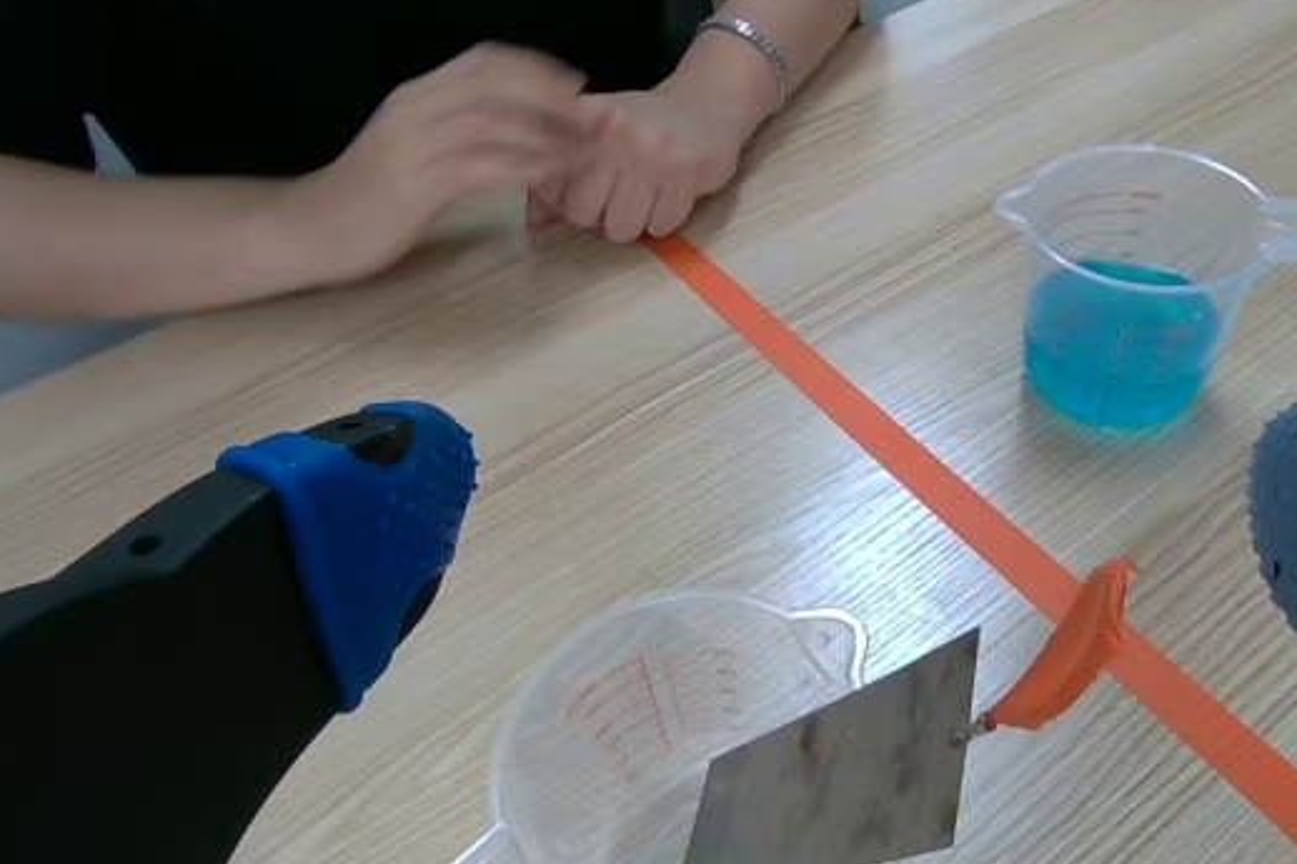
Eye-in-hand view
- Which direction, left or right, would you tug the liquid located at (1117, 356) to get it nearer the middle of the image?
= left
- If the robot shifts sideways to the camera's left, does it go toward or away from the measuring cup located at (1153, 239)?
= away from
